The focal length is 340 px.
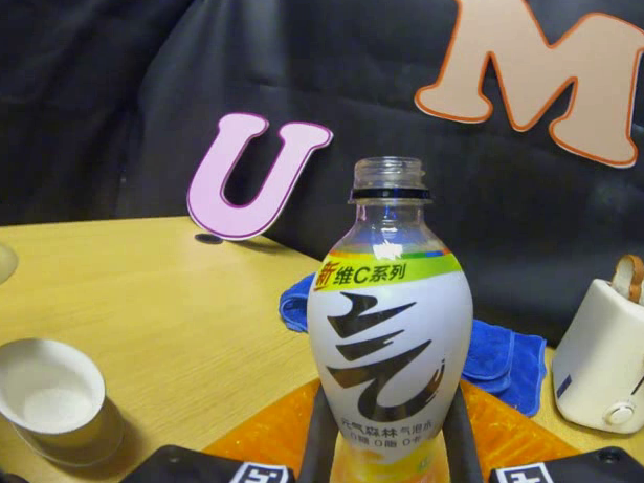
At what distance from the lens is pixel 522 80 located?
1.418 ft

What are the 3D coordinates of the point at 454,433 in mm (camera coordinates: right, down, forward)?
(42, 77, 93)

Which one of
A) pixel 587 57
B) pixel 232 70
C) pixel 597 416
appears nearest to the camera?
pixel 597 416

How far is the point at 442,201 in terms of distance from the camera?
22.70 inches

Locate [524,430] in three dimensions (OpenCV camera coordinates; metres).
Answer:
(0.064, 0.075, 0.082)

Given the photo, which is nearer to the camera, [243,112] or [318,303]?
[318,303]

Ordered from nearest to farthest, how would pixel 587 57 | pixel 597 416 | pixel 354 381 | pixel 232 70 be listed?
pixel 354 381 < pixel 597 416 < pixel 587 57 < pixel 232 70

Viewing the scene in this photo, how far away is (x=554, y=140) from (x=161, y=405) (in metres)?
0.67

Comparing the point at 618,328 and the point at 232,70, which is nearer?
the point at 618,328

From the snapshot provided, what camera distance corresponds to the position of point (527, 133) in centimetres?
46.3

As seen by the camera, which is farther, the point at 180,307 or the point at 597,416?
the point at 180,307

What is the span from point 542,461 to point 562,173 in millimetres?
557

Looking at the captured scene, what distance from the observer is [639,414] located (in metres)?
0.18

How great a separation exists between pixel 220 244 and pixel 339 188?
28.0 cm

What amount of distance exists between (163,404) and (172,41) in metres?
0.95

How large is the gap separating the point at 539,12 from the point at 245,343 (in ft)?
2.50

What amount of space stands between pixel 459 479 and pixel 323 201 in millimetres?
662

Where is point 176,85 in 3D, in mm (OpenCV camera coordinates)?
(-411, -455, 746)

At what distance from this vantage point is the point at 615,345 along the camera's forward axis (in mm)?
221

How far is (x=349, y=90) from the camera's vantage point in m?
0.62

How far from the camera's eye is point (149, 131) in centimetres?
76.4

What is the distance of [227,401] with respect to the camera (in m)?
0.26

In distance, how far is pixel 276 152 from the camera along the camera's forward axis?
0.75 meters
